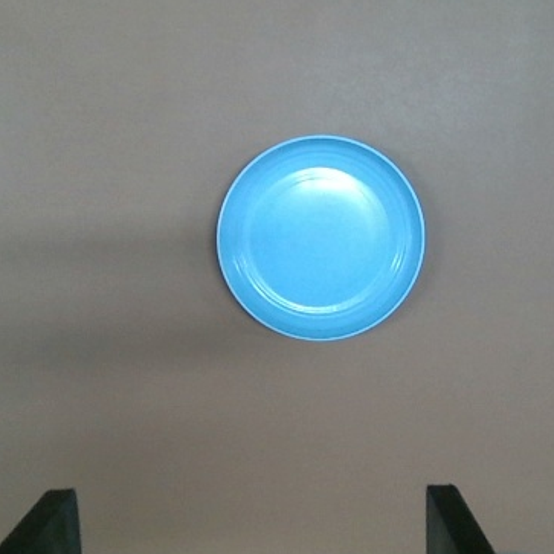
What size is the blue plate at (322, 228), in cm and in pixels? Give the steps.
Real size ≈ 19.6 cm
Edge pixels: (217, 238), (423, 238)
Size in the image = 423 - 217 = 206 px
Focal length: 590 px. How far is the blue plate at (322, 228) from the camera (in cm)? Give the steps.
Depth = focal length · real size / size in the image = 590 · 19.6 / 206 = 56.1 cm
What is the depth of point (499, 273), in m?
0.589
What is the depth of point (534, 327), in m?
0.600
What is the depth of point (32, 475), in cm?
64.0
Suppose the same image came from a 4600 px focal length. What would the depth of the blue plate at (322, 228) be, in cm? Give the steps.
Depth = focal length · real size / size in the image = 4600 · 19.6 / 206 = 437.7 cm
